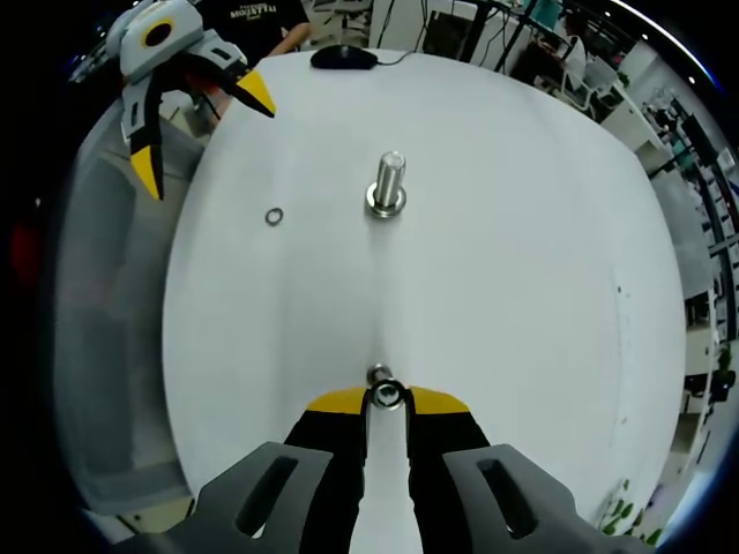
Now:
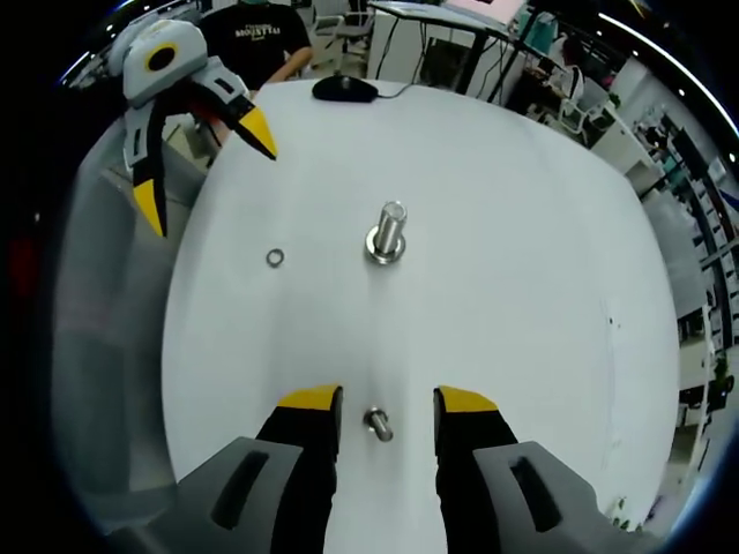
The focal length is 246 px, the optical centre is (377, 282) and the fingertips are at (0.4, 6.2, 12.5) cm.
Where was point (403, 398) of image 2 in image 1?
[407, 363]
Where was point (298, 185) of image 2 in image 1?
[297, 147]
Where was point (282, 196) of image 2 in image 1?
[281, 158]
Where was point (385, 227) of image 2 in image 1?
[384, 178]
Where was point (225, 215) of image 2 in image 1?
[224, 181]
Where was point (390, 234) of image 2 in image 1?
[390, 186]
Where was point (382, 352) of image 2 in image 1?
[384, 310]
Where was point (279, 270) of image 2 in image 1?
[279, 228]
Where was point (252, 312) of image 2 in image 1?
[251, 271]
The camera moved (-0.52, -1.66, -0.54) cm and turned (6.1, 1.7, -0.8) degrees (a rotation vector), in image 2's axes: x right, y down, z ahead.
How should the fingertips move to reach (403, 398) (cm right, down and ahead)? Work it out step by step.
In image 1: (407, 363)
Lens distortion: too large to triangulate
Depth ≈ 19.0 cm
Right of the camera ≈ 2.2 cm
Down from the camera ≈ 9.8 cm
Offset = (right, down, depth) - fingertips = (2.2, 9.8, 19.0) - (0.4, 6.2, 12.5) = (1.8, 3.6, 6.5) cm
If I closed now, would that point be between the fingertips? no
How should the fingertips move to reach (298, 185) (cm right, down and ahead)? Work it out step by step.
In image 1: (297, 147)
Lens distortion: too large to triangulate
Depth ≈ 24.9 cm
Right of the camera ≈ -8.9 cm
Down from the camera ≈ -10.9 cm
Offset = (right, down, depth) - fingertips = (-8.9, -10.9, 24.9) - (0.4, 6.2, 12.5) = (-9.3, -17.1, 12.4) cm
If I closed now, would that point be between the fingertips? no
